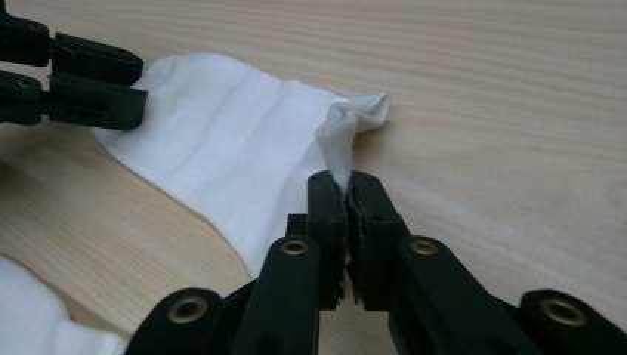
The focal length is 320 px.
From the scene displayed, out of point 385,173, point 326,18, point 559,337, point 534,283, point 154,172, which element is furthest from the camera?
point 326,18

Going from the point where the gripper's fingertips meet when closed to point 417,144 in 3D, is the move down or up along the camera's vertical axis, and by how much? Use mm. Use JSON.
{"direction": "up", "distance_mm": 21}

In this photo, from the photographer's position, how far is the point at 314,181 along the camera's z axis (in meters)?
0.095

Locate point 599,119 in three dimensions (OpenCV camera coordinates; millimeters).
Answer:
(113, -23, 126)

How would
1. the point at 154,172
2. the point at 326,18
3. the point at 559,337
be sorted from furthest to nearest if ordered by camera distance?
the point at 326,18 → the point at 154,172 → the point at 559,337

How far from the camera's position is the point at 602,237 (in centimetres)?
10.5

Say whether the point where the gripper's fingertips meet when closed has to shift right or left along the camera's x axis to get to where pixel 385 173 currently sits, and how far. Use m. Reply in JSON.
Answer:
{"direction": "right", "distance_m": 0.021}

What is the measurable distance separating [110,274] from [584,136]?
0.201 m

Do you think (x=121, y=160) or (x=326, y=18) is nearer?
(x=121, y=160)

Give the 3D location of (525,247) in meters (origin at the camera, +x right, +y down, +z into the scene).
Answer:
(0.072, 0.024, 0.108)

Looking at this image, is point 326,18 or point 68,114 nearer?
point 68,114

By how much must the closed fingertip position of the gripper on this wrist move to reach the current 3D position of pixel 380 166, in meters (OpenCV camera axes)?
(0.020, -0.011, 0.023)

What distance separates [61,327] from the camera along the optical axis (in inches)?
4.96

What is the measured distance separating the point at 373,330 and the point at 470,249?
0.144 feet

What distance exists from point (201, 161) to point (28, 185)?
10.8 cm

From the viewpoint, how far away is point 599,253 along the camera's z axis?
10.3cm

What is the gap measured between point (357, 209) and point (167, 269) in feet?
0.301

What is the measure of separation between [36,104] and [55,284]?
0.258 feet

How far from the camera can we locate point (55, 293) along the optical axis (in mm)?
138

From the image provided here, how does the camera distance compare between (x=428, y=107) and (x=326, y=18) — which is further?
(x=326, y=18)

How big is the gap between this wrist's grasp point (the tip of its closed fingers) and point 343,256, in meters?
0.038

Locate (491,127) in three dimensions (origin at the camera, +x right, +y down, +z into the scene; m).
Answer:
(0.074, -0.021, 0.133)

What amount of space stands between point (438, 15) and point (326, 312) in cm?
16.1

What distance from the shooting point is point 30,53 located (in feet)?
0.532

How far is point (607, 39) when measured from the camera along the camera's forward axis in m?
0.143

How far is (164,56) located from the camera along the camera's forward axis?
0.685ft

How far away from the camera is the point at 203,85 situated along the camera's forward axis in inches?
6.91
